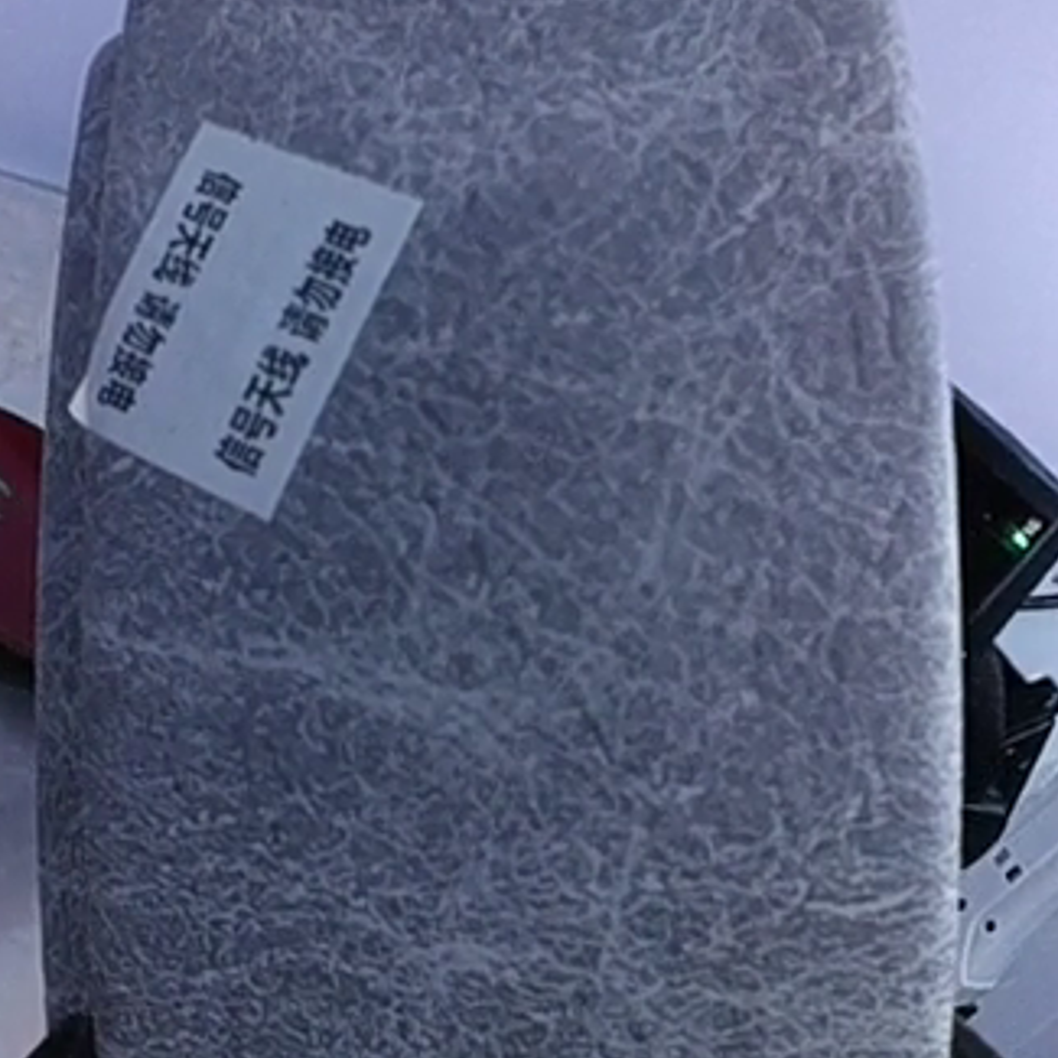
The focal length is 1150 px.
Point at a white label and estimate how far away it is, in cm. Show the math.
Location: (265, 258)
Edge pixels: (163, 467), (310, 161)
Size in the image = sqrt((310 - 163)**2 + (467 - 161)**2) = 339 px
Actual size ~ 2.4 cm
Depth = focal length * actual size / size in the image = 1150 * 2.4 / 339 = 8.1 cm
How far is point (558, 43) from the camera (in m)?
0.080
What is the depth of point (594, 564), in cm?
7.6
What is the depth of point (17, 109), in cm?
74.0
